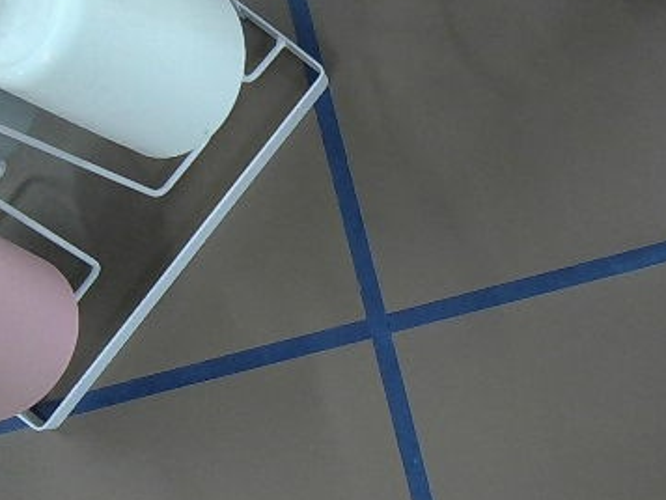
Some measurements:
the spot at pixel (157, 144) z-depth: 357 millimeters
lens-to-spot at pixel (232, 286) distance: 440 millimeters
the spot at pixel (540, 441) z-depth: 404 millimeters
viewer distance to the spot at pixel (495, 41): 438 millimeters
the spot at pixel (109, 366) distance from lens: 443 millimeters
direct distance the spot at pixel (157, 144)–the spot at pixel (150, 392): 140 millimeters
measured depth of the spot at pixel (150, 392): 438 millimeters
